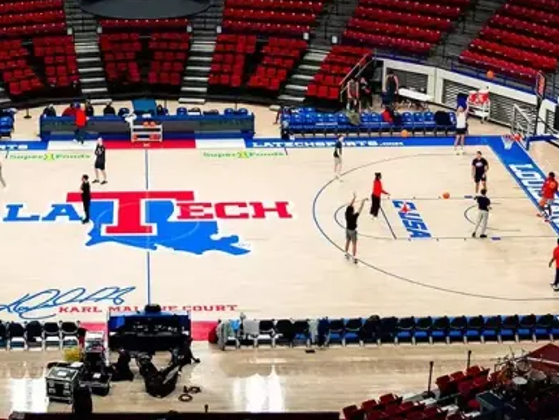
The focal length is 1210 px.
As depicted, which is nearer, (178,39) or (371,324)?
(371,324)

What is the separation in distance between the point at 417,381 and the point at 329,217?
6.26 meters

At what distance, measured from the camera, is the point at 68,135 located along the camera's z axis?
2896 cm

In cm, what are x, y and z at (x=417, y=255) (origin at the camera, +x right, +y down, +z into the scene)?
(255, 83, 2319)

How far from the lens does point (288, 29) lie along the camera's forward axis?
1304 inches

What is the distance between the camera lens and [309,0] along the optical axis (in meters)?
33.9

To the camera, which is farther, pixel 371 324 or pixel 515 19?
pixel 515 19

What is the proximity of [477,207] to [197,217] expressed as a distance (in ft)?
18.5

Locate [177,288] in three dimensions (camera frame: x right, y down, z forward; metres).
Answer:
(-1.82, 1.38, 21.52)

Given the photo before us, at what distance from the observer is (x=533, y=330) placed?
2047cm

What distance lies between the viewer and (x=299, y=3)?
3387 cm

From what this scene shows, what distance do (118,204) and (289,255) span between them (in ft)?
13.6

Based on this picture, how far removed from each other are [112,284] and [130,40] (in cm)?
1250

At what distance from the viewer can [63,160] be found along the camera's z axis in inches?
1083

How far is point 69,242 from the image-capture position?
75.9 feet

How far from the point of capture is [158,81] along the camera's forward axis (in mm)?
31763

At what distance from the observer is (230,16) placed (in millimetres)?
33657

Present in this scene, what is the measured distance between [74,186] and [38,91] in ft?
20.2

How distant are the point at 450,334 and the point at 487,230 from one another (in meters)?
4.75

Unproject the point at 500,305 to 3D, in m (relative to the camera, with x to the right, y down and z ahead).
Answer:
(3.76, 1.61, 21.48)
